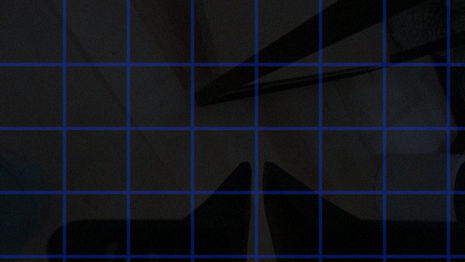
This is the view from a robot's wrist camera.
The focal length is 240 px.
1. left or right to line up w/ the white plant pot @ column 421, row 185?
I'm going with right.
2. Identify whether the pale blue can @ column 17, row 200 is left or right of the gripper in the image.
From what I can see, left.
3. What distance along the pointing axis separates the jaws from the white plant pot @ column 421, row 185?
About 113 mm.
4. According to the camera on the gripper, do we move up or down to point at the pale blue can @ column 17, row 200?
Needs to go down.
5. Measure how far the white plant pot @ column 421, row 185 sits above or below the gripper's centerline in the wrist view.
You need 82 mm down.
